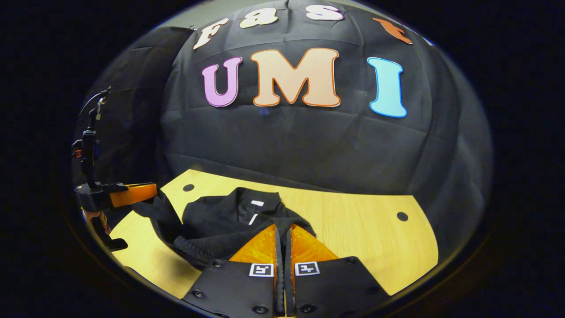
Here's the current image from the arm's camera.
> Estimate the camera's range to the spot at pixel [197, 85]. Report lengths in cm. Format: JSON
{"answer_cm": 54.9}
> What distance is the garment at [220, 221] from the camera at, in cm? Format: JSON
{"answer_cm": 36.3}
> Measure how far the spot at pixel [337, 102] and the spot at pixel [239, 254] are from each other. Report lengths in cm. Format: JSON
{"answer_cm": 58.1}
